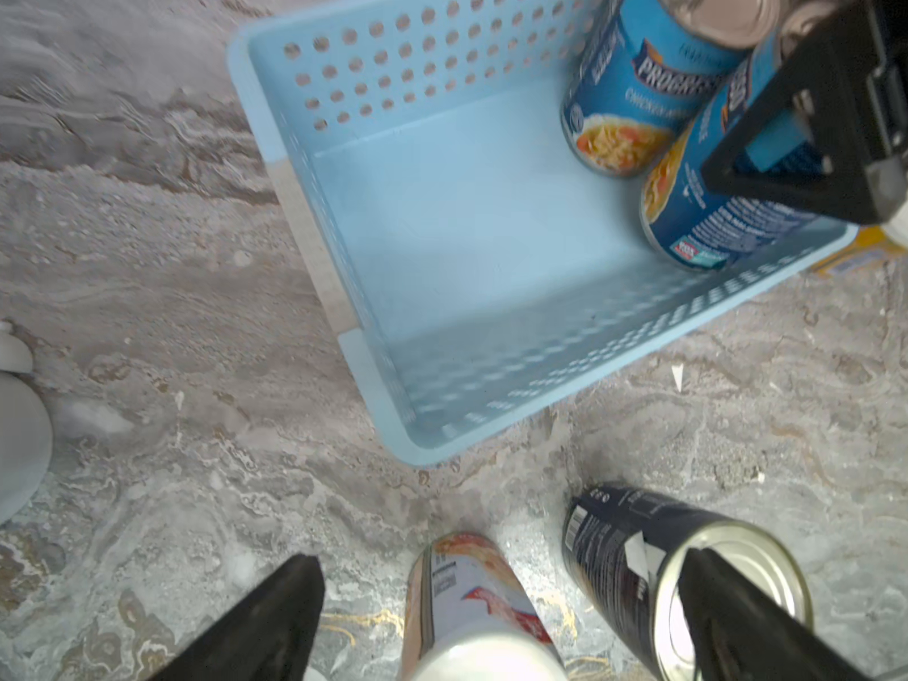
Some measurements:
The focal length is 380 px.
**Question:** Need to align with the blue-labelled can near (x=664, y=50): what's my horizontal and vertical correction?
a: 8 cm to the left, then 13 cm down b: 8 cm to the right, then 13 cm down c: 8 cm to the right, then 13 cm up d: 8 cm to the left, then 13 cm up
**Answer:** c

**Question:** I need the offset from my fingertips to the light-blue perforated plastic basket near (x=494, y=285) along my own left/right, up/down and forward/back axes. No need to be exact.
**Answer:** 1 cm to the left, then 0 cm up, then 19 cm forward.

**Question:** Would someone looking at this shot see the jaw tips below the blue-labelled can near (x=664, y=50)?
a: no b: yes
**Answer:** b

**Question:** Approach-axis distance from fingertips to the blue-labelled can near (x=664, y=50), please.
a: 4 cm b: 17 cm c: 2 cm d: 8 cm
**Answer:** b

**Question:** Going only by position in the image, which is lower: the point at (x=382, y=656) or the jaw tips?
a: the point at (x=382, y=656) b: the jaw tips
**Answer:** a

